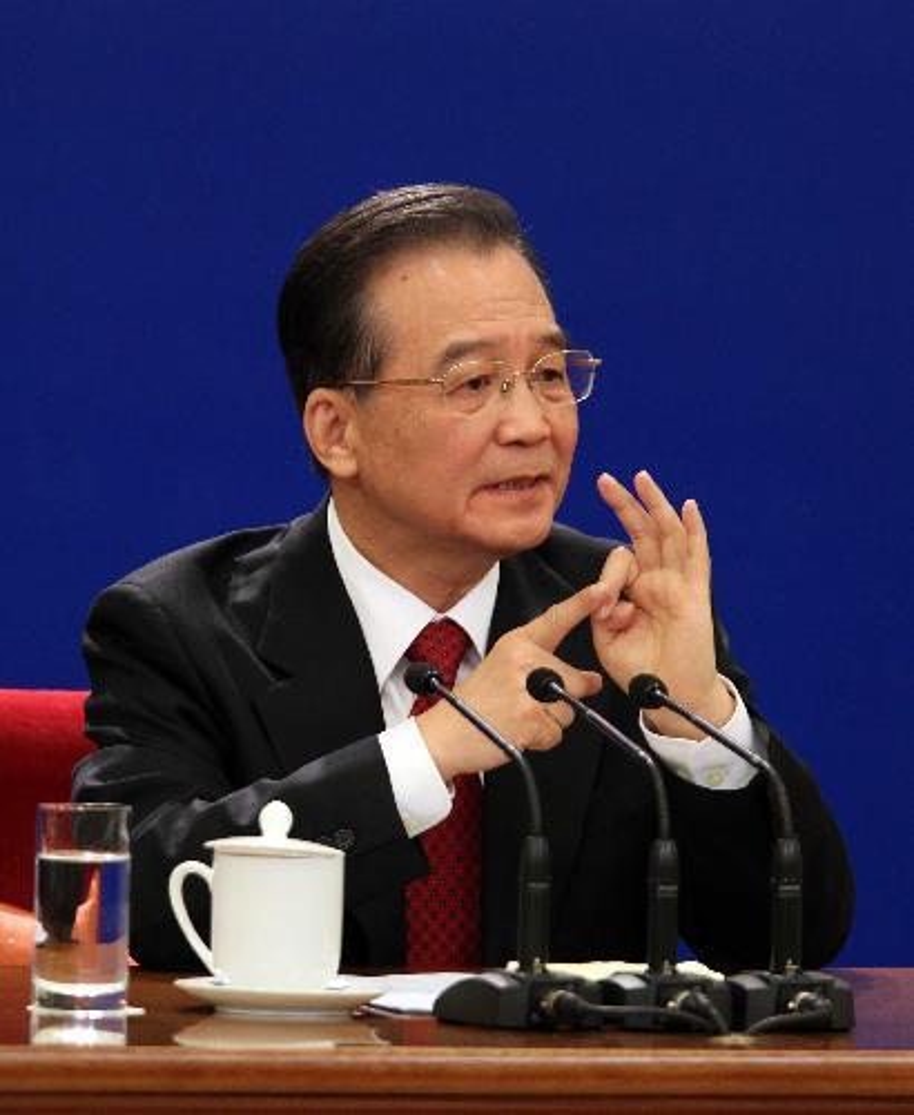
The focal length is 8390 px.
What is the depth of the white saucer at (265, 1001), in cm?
523.5
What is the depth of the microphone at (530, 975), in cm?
521.0
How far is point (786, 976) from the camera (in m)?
5.266
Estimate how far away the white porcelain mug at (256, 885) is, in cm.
528.3
